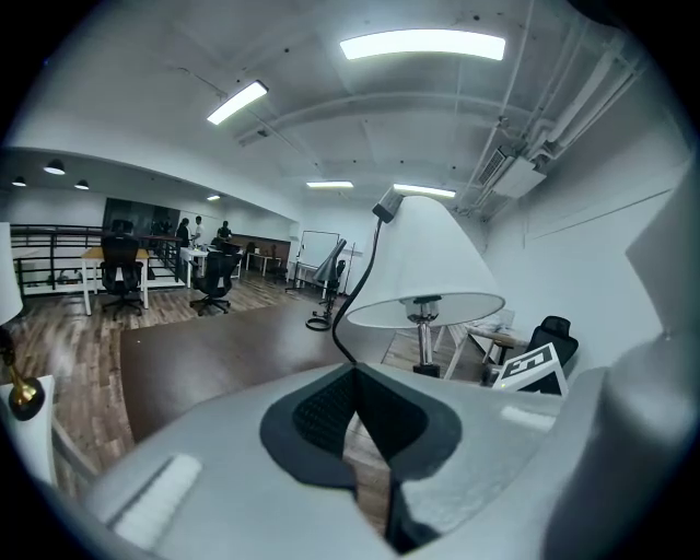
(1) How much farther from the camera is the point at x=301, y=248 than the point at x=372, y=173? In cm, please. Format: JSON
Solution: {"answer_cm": 82}
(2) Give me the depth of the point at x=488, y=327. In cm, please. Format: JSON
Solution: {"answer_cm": 141}
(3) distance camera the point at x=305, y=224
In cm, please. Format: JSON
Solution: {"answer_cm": 490}
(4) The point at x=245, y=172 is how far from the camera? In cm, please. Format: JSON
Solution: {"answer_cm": 303}
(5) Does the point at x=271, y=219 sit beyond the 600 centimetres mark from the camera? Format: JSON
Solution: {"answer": false}
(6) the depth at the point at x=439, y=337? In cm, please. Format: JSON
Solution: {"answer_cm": 240}
